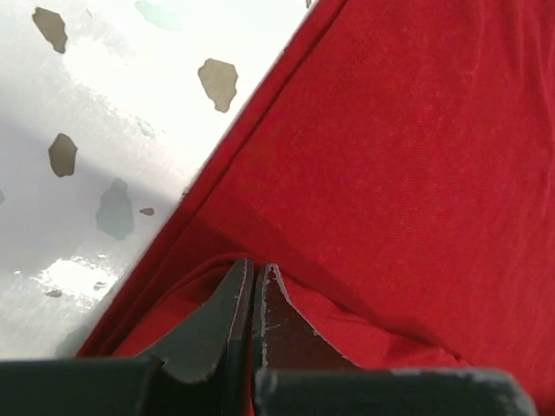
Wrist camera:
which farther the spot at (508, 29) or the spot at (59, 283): The spot at (508, 29)
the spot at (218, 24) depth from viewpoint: 15 centimetres
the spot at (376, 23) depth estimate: 19 centimetres
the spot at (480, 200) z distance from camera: 27 centimetres
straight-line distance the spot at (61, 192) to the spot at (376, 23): 14 centimetres
